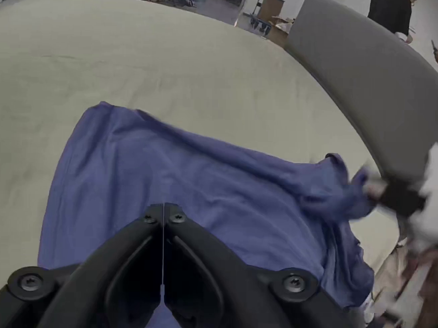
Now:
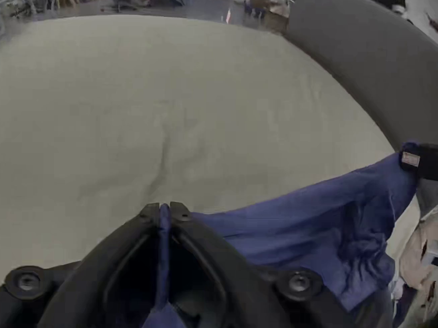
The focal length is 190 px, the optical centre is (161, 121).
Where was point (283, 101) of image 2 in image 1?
[270, 94]
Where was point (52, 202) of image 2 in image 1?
[9, 132]
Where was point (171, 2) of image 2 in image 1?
[180, 1]
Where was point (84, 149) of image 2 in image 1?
[55, 91]
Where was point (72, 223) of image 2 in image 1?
[20, 154]
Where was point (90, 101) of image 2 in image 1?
[74, 55]
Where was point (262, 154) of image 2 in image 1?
[238, 131]
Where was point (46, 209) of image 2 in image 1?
[1, 138]
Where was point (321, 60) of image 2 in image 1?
[316, 73]
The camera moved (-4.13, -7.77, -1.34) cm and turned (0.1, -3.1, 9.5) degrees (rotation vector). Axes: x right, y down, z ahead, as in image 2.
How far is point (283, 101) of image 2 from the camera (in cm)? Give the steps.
In image 1: (270, 94)
Lens distortion: too large to triangulate
Depth by eye ≈ 52.9 cm
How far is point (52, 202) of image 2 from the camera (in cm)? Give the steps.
In image 1: (9, 132)
Lens distortion: too large to triangulate
Depth by eye ≈ 26.5 cm
